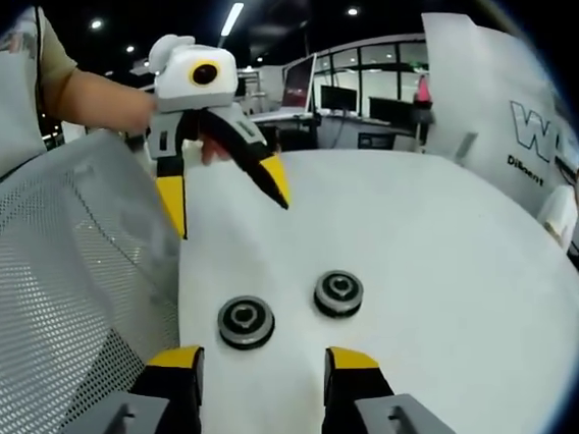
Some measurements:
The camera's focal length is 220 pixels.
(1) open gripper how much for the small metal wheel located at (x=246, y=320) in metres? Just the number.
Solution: 0.04
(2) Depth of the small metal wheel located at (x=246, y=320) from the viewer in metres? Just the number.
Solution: 0.15
